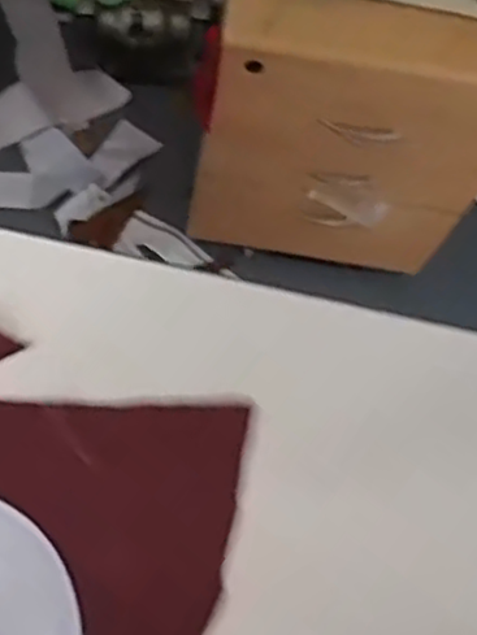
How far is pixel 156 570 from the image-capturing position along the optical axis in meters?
0.454

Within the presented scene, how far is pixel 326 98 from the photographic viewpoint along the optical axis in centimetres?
109.9

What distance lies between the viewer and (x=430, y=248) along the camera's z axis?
142.3cm

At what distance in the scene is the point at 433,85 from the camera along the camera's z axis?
106.2 centimetres

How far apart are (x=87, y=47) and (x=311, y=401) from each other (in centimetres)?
129.6

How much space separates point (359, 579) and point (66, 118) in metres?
1.286

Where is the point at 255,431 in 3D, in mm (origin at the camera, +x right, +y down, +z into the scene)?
(9, 63, 486)

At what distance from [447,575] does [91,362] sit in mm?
218

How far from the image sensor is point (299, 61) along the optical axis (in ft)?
3.370

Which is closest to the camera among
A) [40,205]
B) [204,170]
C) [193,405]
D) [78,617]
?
[78,617]

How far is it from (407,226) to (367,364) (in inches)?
35.12

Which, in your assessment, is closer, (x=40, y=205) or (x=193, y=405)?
(x=193, y=405)

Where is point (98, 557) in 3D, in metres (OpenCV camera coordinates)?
(-0.074, 0.125, 0.450)

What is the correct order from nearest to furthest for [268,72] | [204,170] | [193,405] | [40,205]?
[193,405] < [268,72] < [204,170] < [40,205]

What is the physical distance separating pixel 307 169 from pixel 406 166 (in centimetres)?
14.1

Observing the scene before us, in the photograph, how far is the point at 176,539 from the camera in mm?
462

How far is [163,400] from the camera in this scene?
0.480 meters

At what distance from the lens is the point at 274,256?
1.529 metres

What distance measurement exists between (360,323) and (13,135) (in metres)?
1.193

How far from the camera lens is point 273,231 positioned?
56.81 inches

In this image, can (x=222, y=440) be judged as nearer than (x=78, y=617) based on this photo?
No

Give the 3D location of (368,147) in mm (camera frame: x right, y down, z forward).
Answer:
(183, -242, 1197)

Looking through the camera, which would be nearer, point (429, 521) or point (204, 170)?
point (429, 521)
